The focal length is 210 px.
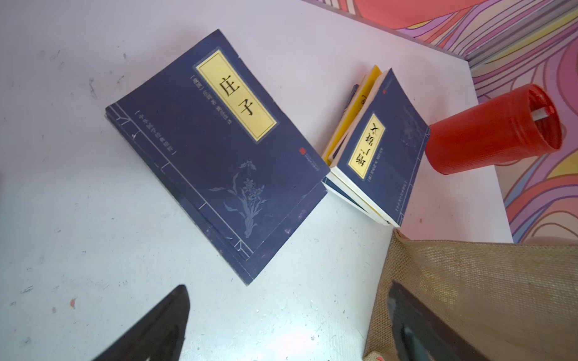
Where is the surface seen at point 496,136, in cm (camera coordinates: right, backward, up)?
(33.4, -33.9, 6.6)

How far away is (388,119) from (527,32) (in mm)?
540

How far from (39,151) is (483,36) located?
0.892 meters

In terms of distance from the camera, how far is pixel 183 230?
233mm

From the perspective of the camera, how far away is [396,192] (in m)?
0.305

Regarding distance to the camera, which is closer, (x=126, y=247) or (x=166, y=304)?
(x=166, y=304)

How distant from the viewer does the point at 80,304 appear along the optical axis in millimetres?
190

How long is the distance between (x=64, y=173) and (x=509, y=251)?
1.507ft

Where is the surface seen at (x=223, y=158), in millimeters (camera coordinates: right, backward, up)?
(-68, -215, 21)

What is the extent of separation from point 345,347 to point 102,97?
412 mm

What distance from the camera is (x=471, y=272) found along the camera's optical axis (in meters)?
0.252

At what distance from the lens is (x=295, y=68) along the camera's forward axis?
339 mm

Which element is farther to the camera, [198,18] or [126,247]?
[198,18]

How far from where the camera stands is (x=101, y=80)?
0.739 feet

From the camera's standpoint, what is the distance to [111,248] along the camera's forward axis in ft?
0.674

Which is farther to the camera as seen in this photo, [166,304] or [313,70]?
[313,70]

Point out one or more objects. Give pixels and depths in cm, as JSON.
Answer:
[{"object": "red pen cup", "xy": [492, 137], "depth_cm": 34.4}, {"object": "canvas bag", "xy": [472, 286], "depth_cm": 24.8}]

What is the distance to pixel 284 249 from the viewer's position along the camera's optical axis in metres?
0.277
